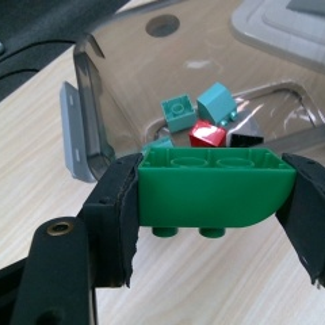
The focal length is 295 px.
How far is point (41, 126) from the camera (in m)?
0.365
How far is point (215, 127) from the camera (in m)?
0.287
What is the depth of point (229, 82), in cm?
35.6
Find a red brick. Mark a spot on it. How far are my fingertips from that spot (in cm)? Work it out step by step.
Where the fingertips would meet: pixel (211, 181), depth ≈ 11.4 cm
Red brick: pixel (207, 133), depth ≈ 28.5 cm
Ahead = object depth - fingertip depth = 28.5 - 11.4 = 17.1 cm
Right of the fingertips ≈ 1.1 cm
Down from the fingertips ≈ -3.6 cm
Total distance = √(ahead² + right² + down²) = √(17.1² + 1.1² + (-3.6)²) = 17.5 cm
